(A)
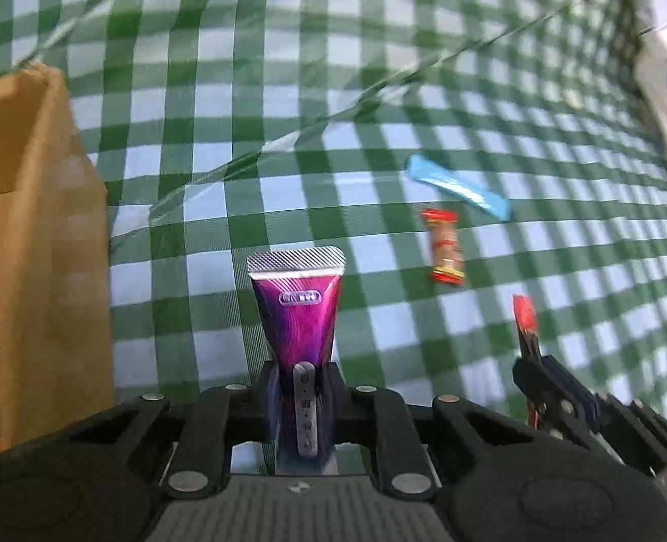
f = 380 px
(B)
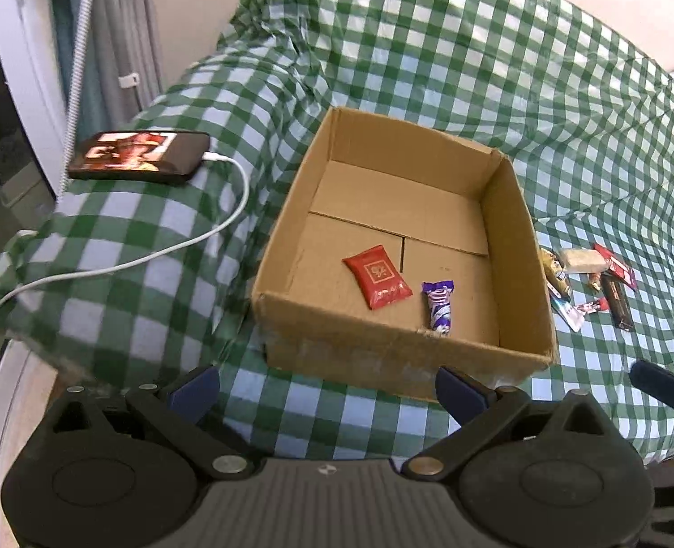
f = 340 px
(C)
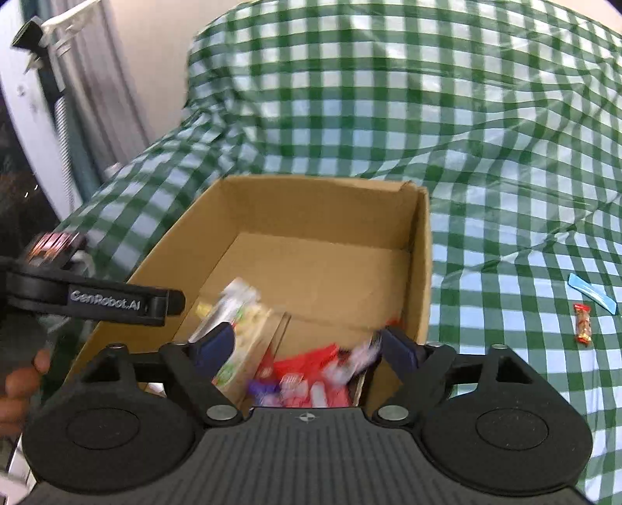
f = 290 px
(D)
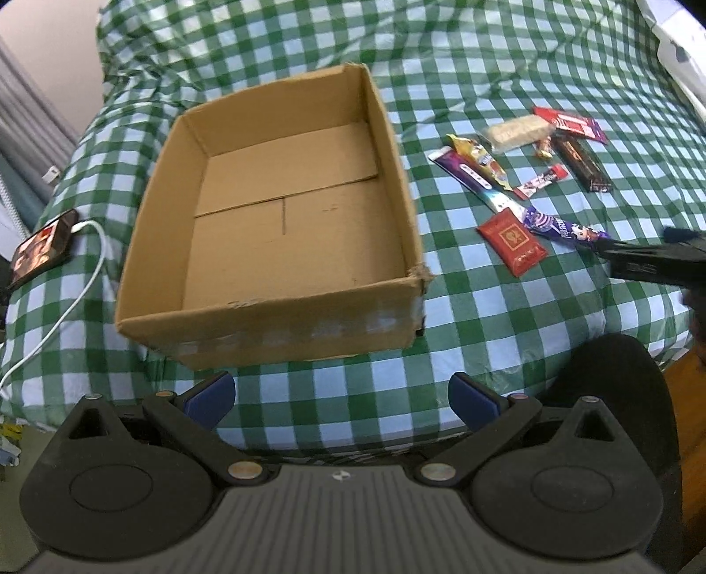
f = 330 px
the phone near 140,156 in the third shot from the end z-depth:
27.6 cm
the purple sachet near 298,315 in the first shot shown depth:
13.2 cm
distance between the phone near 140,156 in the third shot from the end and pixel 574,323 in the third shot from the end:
61.7 cm
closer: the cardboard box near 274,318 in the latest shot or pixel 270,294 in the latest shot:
the cardboard box near 274,318 in the latest shot
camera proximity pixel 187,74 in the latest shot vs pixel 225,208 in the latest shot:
pixel 225,208 in the latest shot
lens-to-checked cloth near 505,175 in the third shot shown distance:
38.4 cm
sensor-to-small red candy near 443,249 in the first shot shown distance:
29.4 cm
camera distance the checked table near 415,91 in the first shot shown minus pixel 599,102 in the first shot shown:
-13.2 cm
